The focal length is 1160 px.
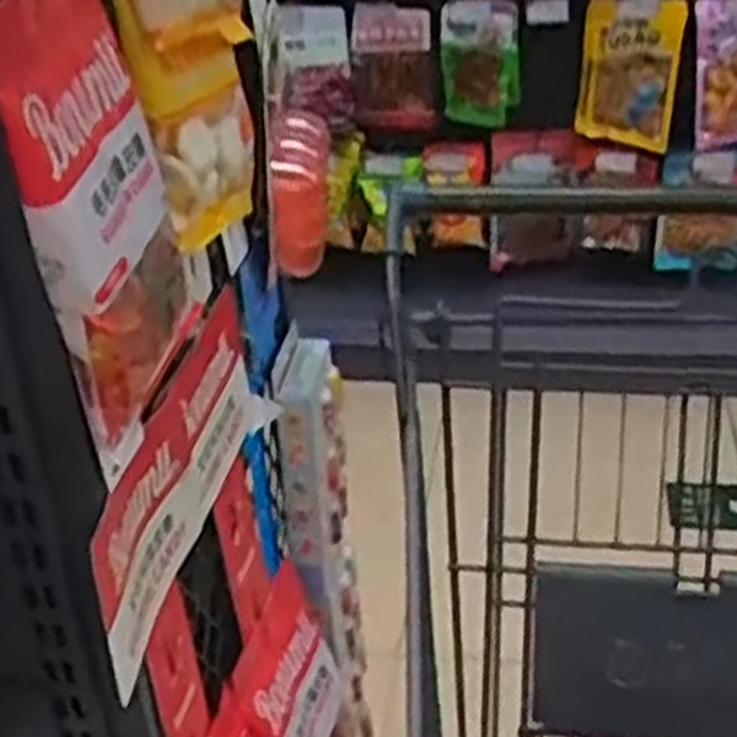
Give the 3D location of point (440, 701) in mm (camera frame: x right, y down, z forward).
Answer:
(62, 289, 996)

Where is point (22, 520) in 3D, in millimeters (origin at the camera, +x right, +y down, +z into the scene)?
(-159, 70, 531)

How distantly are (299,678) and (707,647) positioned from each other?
0.36m

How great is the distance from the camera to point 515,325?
0.96 meters

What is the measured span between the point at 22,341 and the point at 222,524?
271mm

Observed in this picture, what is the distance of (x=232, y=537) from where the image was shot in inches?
29.39

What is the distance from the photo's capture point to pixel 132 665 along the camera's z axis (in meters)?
0.57

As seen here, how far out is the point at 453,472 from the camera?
947 mm

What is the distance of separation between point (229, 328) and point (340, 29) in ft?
5.17

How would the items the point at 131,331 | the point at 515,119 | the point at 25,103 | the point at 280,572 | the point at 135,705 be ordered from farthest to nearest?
1. the point at 515,119
2. the point at 280,572
3. the point at 135,705
4. the point at 131,331
5. the point at 25,103

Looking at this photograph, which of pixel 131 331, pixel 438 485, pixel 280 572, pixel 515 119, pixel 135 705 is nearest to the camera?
pixel 131 331

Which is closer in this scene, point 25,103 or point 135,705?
point 25,103

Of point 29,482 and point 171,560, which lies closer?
point 29,482

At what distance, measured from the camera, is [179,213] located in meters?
0.59

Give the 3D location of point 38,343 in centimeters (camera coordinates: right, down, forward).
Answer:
(-13.8, -1.1, 48.8)

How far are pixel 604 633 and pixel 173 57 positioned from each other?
631 mm

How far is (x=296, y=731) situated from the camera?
0.79 meters

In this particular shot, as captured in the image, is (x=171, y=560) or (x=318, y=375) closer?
(x=171, y=560)

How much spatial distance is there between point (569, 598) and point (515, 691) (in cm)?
9.3

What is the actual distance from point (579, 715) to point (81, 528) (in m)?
0.59

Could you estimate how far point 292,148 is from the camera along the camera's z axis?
77.8 cm

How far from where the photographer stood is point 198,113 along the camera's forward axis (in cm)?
58.0

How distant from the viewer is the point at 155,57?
0.54 m
